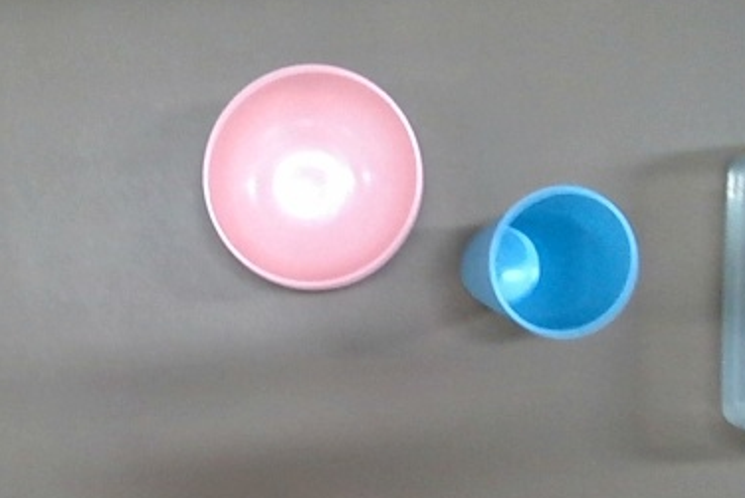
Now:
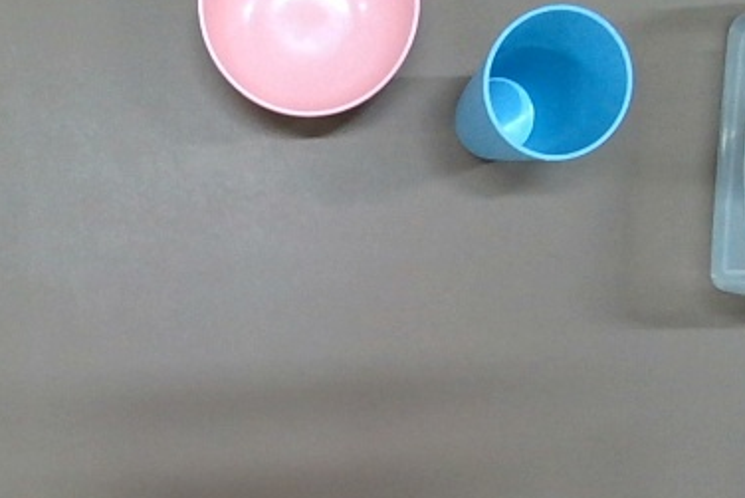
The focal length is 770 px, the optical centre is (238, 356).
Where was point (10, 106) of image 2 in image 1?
[20, 274]
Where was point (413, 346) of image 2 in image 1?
[428, 492]
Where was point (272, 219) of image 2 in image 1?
[283, 374]
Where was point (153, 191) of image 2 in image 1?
[164, 351]
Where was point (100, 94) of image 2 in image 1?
[108, 259]
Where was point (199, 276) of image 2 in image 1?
[212, 433]
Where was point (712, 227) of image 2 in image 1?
[721, 363]
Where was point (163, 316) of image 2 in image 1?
[178, 473]
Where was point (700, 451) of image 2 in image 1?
out of view
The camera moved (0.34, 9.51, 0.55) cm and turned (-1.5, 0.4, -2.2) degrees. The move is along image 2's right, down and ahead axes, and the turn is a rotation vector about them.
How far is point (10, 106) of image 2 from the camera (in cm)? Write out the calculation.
In image 1: (20, 274)
Lens distortion: small
With the camera's turn undone = (20, 274) rotated by (1.5, -0.4, 2.2) degrees = (17, 245)
Disparity in y = 245 - 106 = 139 px
Pixels from centre = 245 - 356 = -111 px
Depth = (focal length * move down - pixels from centre * move ahead) / disparity = (770 * 9.51 - (-111) * 0.55) / 139 = (7322.7 - (-61.05)) / 139 = 7383.75 / 139 = 53.1 cm
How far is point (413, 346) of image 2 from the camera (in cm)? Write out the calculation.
In image 1: (428, 492)
Lens distortion: small
With the camera's turn undone = (428, 492) rotated by (1.5, -0.4, 2.2) degrees = (417, 478)
Disparity in y = 478 - 346 = 132 px
Pixels from centre = 478 - 356 = 122 px
Depth = (focal length * move down - pixels from centre * move ahead) / disparity = (770 * 9.51 - 122 * 0.55) / 132 = (7322.7 - 67.1) / 132 = 7255.6 / 132 = 55.0 cm
